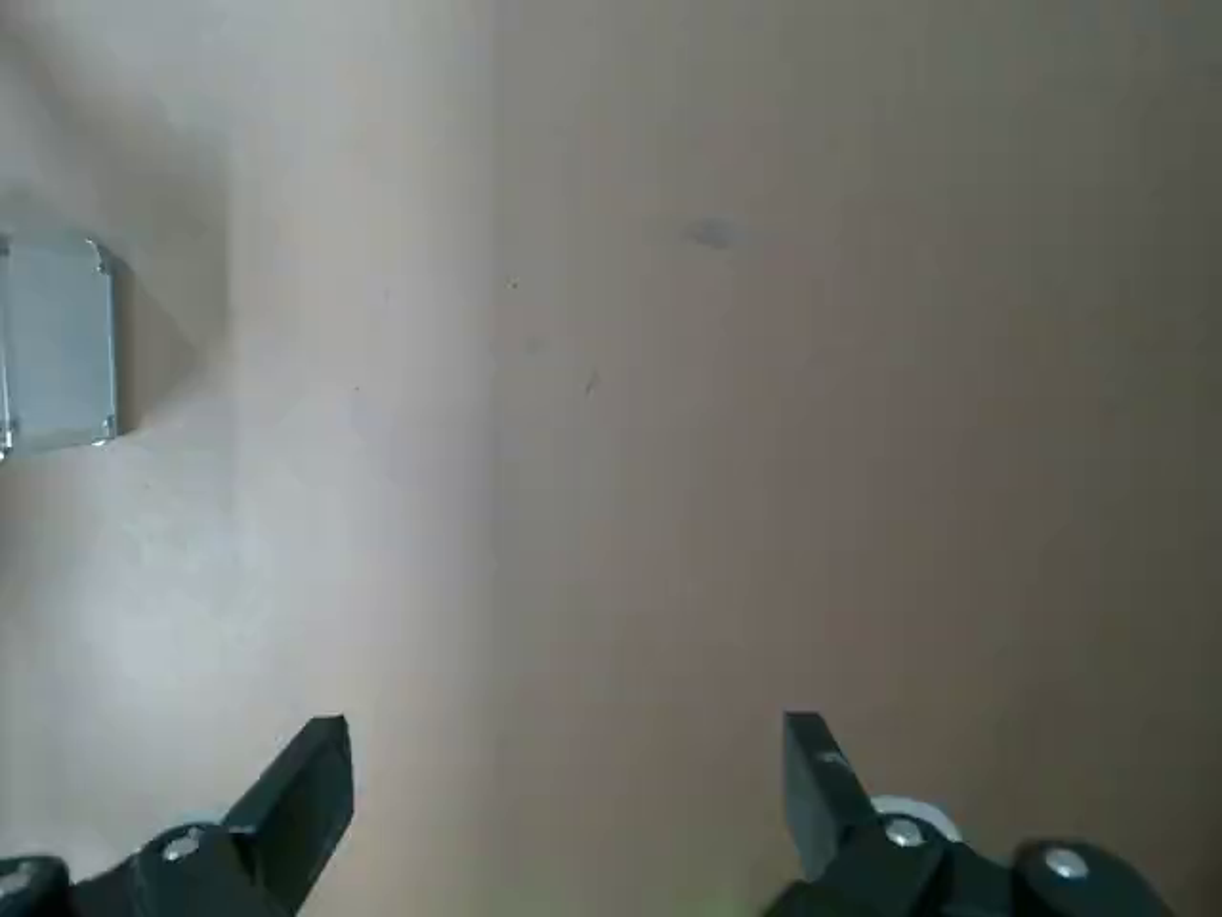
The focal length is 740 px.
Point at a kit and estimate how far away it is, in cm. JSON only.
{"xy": [56, 346], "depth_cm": 53.2}
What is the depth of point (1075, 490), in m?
0.617
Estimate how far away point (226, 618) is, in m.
0.632
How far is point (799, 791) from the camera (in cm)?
13.1
